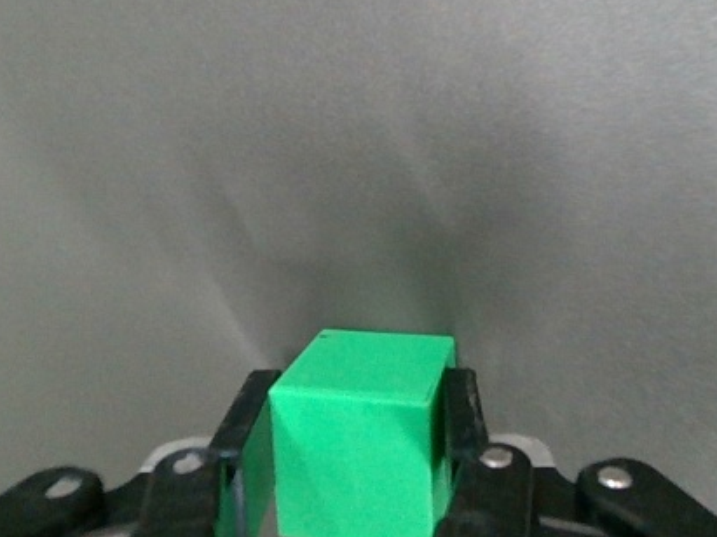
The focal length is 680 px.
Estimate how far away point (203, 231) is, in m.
0.175
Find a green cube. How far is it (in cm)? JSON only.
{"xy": [361, 441], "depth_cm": 13.6}
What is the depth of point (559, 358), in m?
0.156
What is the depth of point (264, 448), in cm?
14.0
